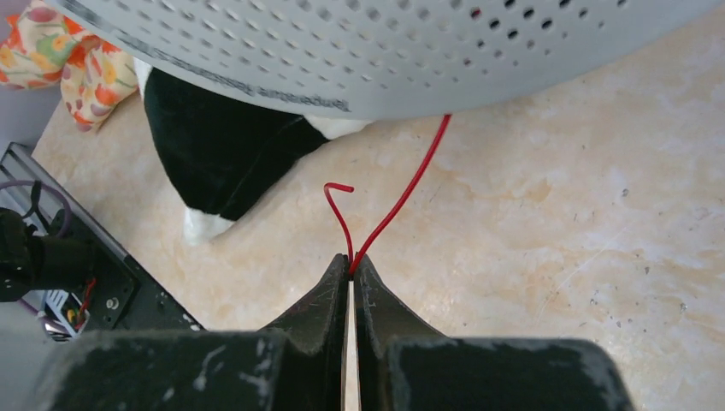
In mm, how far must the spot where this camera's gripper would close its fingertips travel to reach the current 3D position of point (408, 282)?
180

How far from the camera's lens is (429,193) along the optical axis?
325 mm

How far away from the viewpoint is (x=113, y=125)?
51.3 centimetres

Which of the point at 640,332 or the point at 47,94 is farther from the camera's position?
the point at 47,94

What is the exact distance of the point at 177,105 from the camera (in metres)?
0.279

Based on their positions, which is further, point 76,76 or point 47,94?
point 47,94

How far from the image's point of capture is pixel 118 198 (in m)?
0.483

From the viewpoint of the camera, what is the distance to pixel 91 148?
524 mm

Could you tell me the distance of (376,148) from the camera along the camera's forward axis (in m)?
0.352

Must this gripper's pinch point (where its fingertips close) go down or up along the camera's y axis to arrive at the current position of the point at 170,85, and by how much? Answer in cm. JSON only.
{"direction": "up", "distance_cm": 11.0}

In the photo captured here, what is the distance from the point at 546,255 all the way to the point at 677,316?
0.286 ft

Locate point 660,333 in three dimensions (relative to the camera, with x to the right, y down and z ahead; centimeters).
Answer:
(20.1, 8.5, 24.7)

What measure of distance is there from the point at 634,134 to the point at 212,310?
1.366ft

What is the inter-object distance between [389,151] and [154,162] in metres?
0.315

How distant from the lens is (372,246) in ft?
1.104

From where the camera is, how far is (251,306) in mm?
374

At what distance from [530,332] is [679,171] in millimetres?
156

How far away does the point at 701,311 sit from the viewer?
0.241 m

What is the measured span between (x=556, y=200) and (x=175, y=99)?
0.300 m

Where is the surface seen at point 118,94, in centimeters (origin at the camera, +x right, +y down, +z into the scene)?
(-31.7, -14.7, 47.4)

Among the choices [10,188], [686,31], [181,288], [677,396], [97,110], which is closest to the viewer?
[677,396]

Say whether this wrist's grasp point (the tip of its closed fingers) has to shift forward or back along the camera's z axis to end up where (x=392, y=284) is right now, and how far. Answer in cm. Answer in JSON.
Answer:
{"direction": "forward", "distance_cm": 17.4}

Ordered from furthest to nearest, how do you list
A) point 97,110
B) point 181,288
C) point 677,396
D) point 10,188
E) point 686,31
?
point 10,188 > point 97,110 > point 181,288 > point 686,31 > point 677,396

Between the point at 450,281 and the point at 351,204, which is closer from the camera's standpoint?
the point at 450,281

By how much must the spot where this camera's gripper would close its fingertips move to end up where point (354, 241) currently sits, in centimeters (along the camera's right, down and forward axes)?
(-0.4, 1.1, 19.5)

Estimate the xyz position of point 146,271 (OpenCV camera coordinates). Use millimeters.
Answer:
(-262, 76, 445)

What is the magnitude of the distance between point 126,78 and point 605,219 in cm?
54.3
